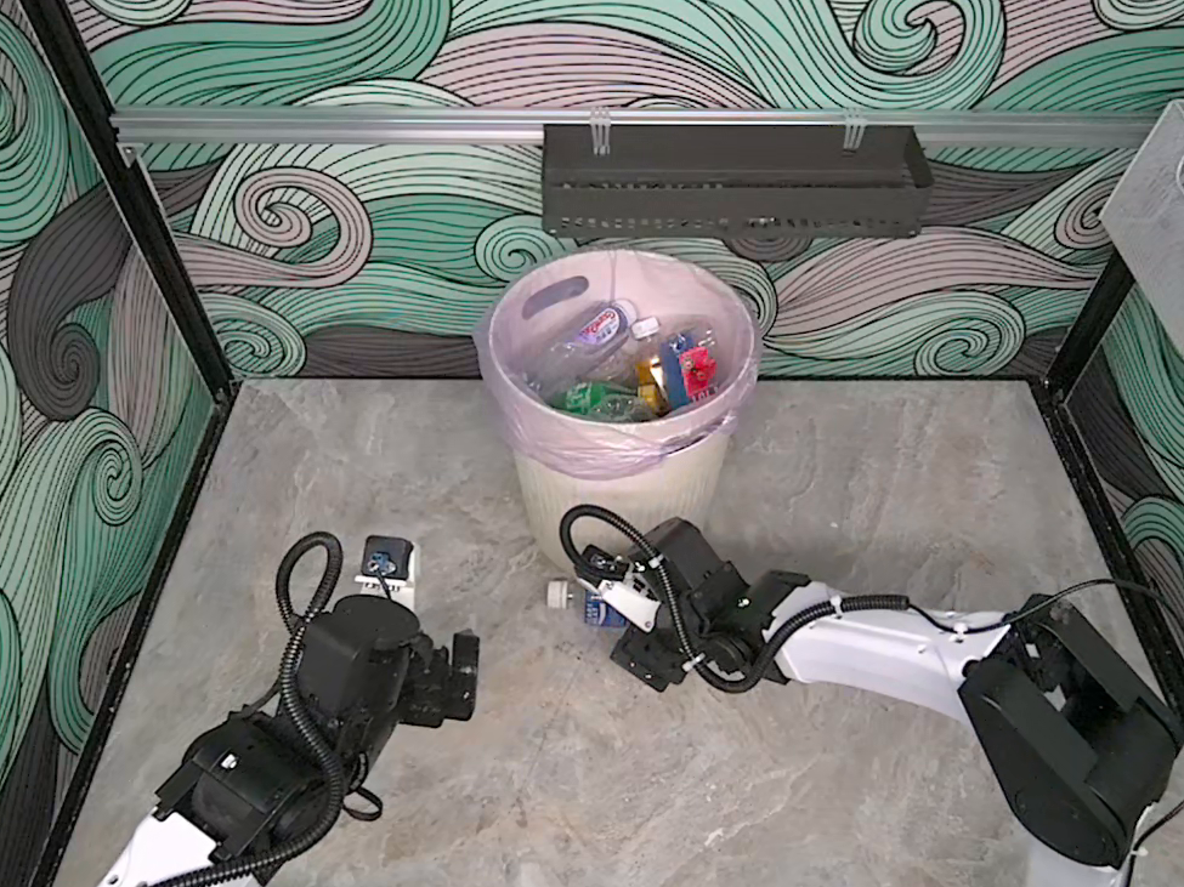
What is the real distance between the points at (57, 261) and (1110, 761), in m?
1.015
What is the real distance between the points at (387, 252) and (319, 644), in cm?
69.1
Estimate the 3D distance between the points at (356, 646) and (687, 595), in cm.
29.0
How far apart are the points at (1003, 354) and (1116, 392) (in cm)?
15.6
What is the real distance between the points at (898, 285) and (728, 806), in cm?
69.6
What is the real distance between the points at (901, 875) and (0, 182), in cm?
106.8
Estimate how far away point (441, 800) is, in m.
0.870
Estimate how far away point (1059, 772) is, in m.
0.476
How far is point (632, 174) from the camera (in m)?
0.973
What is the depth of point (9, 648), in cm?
84.5
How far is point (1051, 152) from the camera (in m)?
1.015
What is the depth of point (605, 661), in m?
0.964
